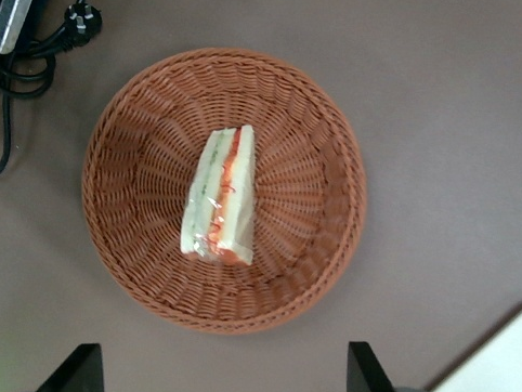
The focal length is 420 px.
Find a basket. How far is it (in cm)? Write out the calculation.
Location: (135, 128)
Edges: (122, 88), (325, 291)
Size in pixels = sqrt((325 - 122)^2 + (291 - 88)^2) = 287 px
Actual size: about 28.8 cm
Distance = focal length * actual size / size in pixels = 420 * 28.8 / 287 = 42.1 cm
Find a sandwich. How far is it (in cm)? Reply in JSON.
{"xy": [219, 195], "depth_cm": 38.1}
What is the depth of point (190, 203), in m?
0.384
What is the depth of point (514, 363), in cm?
47.6
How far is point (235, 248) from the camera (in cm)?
37.1
